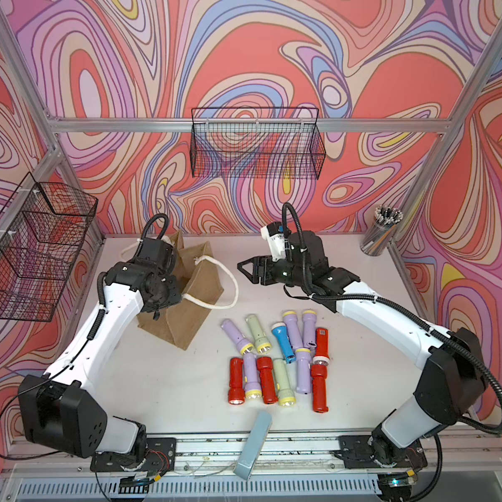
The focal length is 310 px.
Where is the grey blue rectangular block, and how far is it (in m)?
(248, 460), 0.703 m
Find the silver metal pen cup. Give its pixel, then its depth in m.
(373, 243), 1.121 m
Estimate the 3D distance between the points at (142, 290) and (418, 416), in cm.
53.7
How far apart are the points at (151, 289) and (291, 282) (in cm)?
30.6
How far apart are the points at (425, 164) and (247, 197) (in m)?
0.606
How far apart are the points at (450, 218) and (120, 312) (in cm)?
94.7
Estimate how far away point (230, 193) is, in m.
1.124
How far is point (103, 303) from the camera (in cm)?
49.6
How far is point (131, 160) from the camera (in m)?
1.015
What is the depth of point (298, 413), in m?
0.816
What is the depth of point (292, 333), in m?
0.927
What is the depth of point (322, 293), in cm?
59.9
